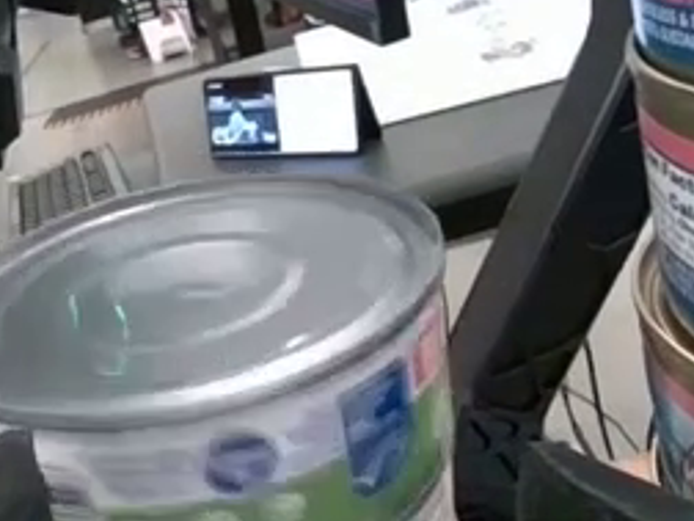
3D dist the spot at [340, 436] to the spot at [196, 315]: 2.5 cm
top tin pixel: [213, 417]
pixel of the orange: No orange visible
